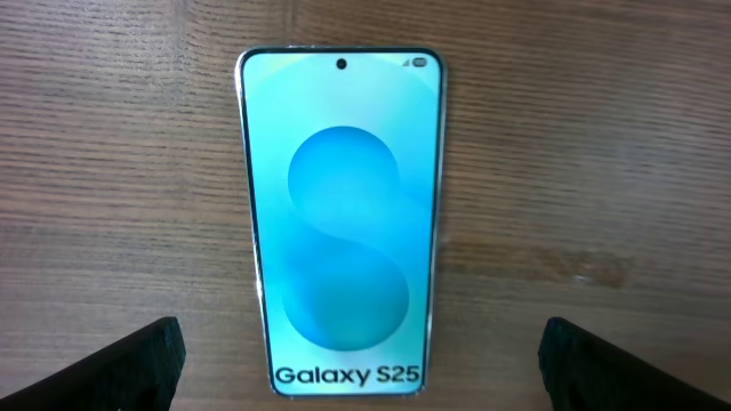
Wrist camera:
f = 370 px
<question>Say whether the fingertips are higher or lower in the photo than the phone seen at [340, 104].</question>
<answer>Lower</answer>
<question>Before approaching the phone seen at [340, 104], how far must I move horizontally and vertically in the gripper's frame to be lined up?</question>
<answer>8 mm left / 48 mm up</answer>
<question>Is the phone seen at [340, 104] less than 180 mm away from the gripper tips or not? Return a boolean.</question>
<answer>True</answer>
